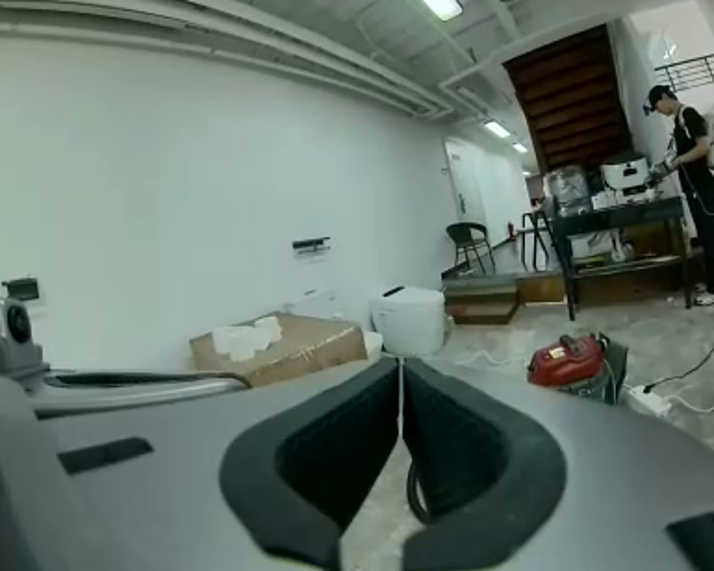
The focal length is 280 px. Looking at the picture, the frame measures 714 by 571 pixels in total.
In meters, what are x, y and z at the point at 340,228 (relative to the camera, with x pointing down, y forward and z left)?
(-0.474, 2.362, 0.148)

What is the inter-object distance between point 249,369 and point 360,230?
1.779m

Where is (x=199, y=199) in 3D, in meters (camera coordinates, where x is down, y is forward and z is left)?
(-0.490, 1.605, 0.992)

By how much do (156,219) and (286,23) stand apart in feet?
4.956

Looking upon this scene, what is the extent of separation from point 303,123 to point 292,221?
866 mm

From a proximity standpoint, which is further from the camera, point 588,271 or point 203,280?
point 588,271

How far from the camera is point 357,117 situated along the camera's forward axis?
2.520 meters

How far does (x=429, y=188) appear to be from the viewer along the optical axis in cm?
340.0

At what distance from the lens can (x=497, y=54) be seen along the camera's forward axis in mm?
1976

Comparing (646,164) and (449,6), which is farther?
(646,164)

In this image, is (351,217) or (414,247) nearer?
(351,217)

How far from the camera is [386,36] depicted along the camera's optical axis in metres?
1.943

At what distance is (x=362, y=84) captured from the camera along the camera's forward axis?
7.625 feet

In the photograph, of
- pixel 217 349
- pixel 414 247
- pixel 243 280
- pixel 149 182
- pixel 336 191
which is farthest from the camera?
pixel 414 247

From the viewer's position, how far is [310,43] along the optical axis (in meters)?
1.580

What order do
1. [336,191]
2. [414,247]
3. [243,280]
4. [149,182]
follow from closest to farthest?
[149,182], [243,280], [336,191], [414,247]

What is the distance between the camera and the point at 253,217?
1.850 meters

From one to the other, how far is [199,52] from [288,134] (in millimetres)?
913

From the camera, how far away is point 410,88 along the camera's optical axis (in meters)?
2.388

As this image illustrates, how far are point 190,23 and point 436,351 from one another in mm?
2916

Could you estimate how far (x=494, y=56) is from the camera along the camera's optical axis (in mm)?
2013

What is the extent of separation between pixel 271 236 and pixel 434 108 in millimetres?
2729

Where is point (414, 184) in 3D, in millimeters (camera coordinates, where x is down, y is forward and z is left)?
(-1204, 3156, -680)
